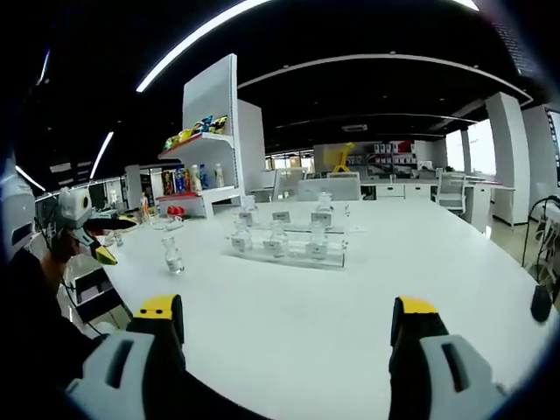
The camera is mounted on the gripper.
Input: I'd like the distance from the camera to the rack at (x=289, y=245). [inches] Reply in plain English.
Output: 17.7 inches or so.
Input: When you look at this picture and think about how far things are from the camera, which would you say is nearer, point (x=209, y=73) or point (x=426, y=133)? Reply in plain English.
Output: Point (x=209, y=73) is nearer.
Input: I'm trying to tell which is farther from the camera, point (x=399, y=213) or point (x=358, y=353). Reply in plain English.
Output: I'd go with point (x=399, y=213).
